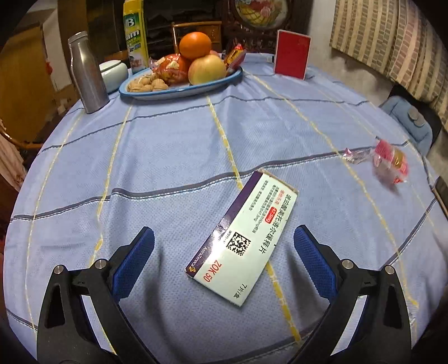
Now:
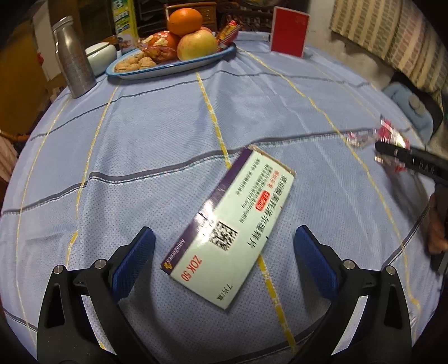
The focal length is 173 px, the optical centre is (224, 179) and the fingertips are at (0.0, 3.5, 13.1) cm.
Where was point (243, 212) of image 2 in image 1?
[255, 224]
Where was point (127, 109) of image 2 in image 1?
[143, 130]
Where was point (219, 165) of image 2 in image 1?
[232, 185]
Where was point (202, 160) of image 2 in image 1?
[217, 181]
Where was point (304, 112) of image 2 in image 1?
[306, 135]
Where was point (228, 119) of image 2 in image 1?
[239, 143]
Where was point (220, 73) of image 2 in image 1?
[229, 98]
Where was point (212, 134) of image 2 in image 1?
[225, 158]
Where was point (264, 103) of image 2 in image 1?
[270, 128]
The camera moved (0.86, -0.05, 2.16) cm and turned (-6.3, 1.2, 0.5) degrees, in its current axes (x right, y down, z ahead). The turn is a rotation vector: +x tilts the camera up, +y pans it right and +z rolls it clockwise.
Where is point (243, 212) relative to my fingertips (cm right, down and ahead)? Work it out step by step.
In image 1: (255, 224)
Lens distortion: small
With the camera's turn undone = (255, 224) rotated by (6.3, -1.2, -0.5) degrees = (251, 204)
Disparity in x = 251 - 243 = 8 px, too small to triangulate
Depth by eye ≈ 10.0 cm
Right of the camera = (x - centre x) × depth / focal length = (243 - 224) × 10.0 / 173 = 1.1 cm
Down from the camera = (y - centre y) × depth / focal length = (212 - 179) × 10.0 / 173 = 1.9 cm
From the fingertips = (right, down, depth) - fingertips = (1.1, 1.9, 10.0) - (0.0, 3.5, 13.1) = (1.1, -1.6, -3.1) cm
Would closing now pinch that exact spot? no
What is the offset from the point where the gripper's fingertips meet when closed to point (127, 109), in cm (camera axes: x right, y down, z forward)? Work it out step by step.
In image 1: (143, 130)
Lens distortion: too large to triangulate
Depth by eye ≈ 19.7 cm
Right of the camera ≈ -13.5 cm
Down from the camera ≈ -9.6 cm
From the fingertips = (right, down, depth) - fingertips = (-13.5, -9.6, 19.7) - (0.0, 3.5, 13.1) = (-13.5, -13.1, 6.6) cm
Would closing now pinch that exact spot? no
